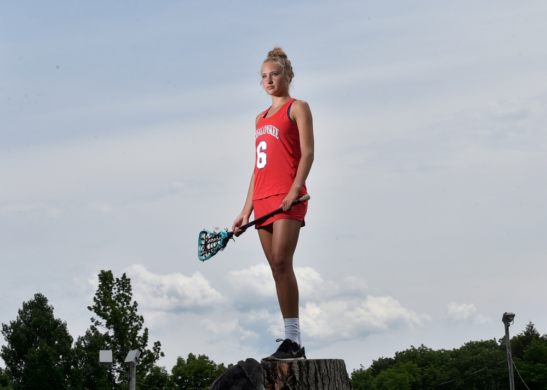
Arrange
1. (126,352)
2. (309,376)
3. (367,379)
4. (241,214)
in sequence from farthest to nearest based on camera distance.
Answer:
1. (367,379)
2. (126,352)
3. (241,214)
4. (309,376)

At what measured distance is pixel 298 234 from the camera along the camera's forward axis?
532 cm

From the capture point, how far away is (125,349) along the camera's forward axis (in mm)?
36688

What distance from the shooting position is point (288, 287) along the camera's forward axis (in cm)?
521

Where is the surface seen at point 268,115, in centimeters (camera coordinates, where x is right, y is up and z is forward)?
(-5, 78, 577)

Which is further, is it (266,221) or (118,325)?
(118,325)

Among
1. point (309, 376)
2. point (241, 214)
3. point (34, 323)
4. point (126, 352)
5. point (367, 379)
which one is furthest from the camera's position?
point (367, 379)

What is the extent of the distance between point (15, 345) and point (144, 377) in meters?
12.1

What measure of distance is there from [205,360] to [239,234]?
43.6 meters

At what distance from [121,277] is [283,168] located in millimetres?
35221

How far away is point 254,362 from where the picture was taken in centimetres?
488

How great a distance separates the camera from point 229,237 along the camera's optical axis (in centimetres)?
590

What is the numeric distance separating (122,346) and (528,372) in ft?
123

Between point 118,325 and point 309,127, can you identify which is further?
point 118,325

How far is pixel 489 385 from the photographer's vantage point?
185 feet

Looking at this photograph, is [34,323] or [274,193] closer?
[274,193]

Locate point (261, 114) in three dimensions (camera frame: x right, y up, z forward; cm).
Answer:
(-12, 81, 593)

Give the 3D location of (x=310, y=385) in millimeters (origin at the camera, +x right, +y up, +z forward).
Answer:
(309, -1608, 4961)

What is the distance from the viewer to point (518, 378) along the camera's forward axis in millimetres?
54969

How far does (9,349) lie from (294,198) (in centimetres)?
4835

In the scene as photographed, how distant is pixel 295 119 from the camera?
5508mm

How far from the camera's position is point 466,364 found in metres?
58.2

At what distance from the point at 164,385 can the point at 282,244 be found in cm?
4397
